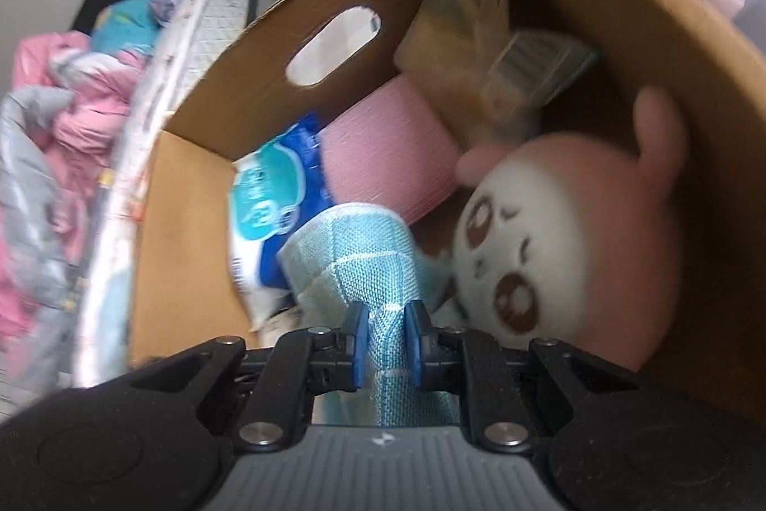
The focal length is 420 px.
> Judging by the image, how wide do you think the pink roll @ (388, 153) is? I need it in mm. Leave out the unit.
75
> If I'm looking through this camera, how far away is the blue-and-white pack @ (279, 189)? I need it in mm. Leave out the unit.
267
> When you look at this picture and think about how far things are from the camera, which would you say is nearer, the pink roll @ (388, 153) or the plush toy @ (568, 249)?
plush toy
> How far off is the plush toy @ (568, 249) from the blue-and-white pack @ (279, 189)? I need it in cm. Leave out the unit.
20
